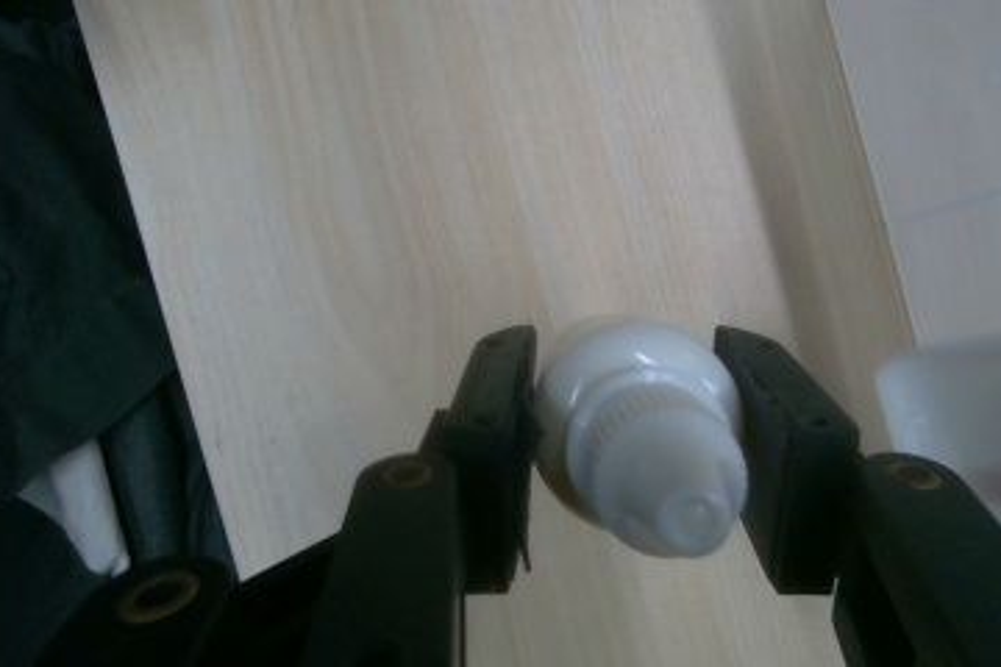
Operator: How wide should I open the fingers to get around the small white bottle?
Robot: My estimate is 1.1 in.
